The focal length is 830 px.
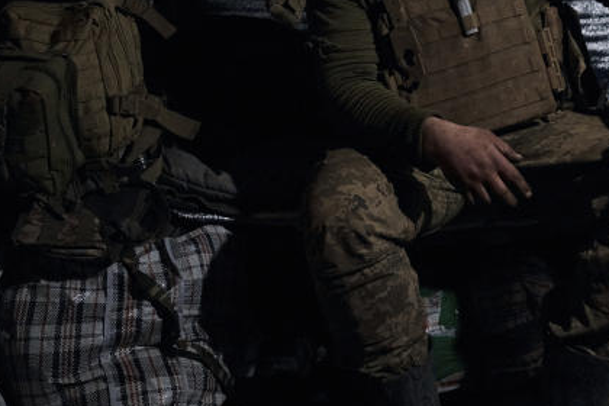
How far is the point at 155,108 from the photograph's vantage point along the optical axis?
3178 millimetres

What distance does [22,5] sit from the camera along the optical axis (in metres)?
2.93

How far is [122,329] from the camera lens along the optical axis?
288 cm

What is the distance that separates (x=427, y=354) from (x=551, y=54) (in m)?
1.07

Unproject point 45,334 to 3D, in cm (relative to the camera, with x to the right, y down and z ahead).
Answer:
(-77, 39, 280)

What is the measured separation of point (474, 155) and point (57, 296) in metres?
1.40

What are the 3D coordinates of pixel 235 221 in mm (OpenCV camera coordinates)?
(-245, 61, 3235)

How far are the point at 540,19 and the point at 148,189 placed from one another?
59.8 inches

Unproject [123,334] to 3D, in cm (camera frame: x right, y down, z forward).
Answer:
(-56, 41, 288)

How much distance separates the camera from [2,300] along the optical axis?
2890 mm

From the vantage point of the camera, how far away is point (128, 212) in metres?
2.93

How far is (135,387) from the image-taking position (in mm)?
2850

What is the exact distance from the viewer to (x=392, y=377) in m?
2.54

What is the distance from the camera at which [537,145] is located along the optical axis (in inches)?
104

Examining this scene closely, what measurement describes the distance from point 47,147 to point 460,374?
5.54ft

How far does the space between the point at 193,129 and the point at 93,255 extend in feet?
2.38

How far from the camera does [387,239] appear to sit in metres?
2.45
